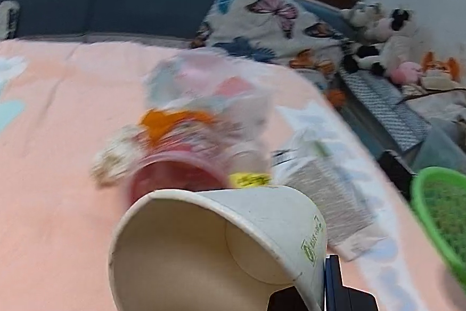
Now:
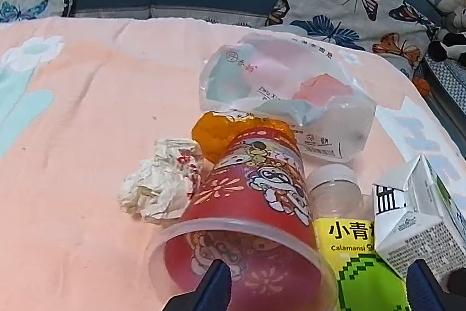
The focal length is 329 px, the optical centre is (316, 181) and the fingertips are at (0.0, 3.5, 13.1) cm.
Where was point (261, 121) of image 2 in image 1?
[190, 114]
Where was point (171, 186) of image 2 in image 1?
[130, 154]
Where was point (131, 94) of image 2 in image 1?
[88, 101]
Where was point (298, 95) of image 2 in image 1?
[216, 93]
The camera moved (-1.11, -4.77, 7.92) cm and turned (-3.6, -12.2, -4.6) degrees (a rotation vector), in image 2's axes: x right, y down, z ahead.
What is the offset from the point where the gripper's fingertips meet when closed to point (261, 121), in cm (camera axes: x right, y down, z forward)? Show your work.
In image 1: (190, 114)
Lens distortion: too large to triangulate
Estimated depth ≈ 22.1 cm
Right of the camera = (x - centre x) × depth / focal length = (261 - 316) × 22.1 / 329 = -3.7 cm
Down from the camera = (y - centre y) × depth / focal length = (121 - 181) × 22.1 / 329 = -4.0 cm
From the fingertips = (right, down, depth) - fingertips = (-3.7, -4.0, 22.1) - (0.0, 3.5, 13.1) = (-3.7, -7.5, 9.0) cm
Between the fingers? no
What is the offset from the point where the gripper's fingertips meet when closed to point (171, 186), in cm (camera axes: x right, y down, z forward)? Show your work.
In image 1: (130, 154)
Lens distortion: too large to triangulate
Estimated depth ≈ 16.8 cm
Right of the camera ≈ -8.0 cm
Down from the camera ≈ 0.3 cm
From the fingertips = (right, down, depth) - fingertips = (-8.0, 0.3, 16.8) - (0.0, 3.5, 13.1) = (-8.0, -3.2, 3.7) cm
Between the fingers? no
